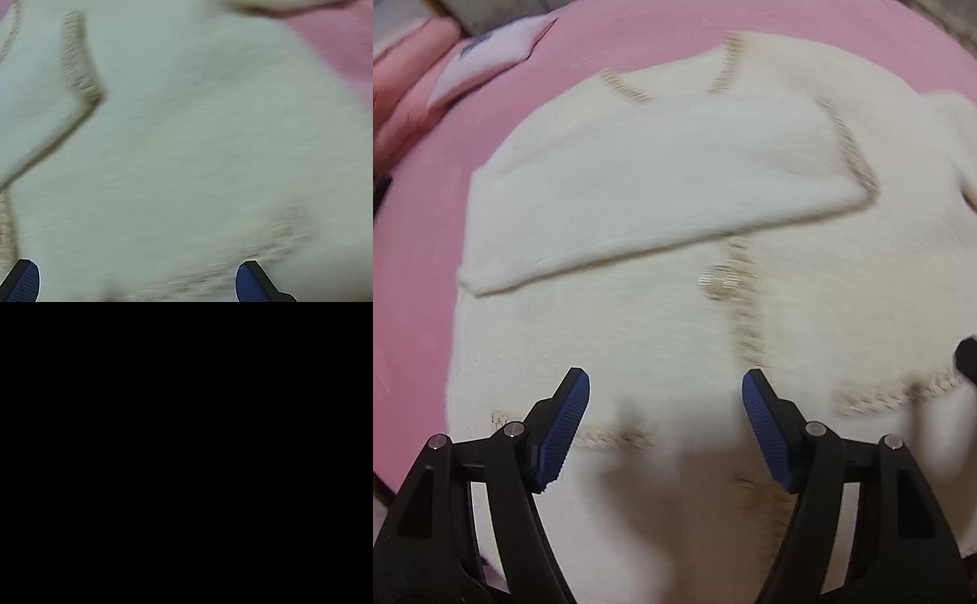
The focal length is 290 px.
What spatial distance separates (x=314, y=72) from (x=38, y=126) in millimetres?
185

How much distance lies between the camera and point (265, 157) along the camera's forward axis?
145 mm

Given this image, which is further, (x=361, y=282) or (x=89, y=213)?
(x=89, y=213)

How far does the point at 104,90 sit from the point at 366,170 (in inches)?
6.55

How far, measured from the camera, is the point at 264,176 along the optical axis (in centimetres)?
14.2

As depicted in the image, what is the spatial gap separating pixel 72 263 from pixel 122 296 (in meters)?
0.040

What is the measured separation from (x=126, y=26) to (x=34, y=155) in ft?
0.384

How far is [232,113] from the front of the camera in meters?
0.158

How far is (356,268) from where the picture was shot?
0.374ft

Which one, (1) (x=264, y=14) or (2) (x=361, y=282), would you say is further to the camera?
(1) (x=264, y=14)

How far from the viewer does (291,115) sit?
5.82 inches

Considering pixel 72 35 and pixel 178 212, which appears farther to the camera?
pixel 72 35

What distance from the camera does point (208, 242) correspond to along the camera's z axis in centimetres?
13.9

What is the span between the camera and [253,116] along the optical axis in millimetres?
154

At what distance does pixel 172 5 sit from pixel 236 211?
14.7cm

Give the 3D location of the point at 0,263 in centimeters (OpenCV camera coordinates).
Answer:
(-13.5, 8.3, 17.0)

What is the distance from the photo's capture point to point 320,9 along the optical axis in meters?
0.164

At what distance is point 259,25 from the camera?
17.0 cm

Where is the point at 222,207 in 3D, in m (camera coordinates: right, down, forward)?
(0.019, 0.028, 0.144)

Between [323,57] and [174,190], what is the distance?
0.388 ft

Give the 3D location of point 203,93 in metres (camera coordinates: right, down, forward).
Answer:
(0.011, -0.033, 0.167)
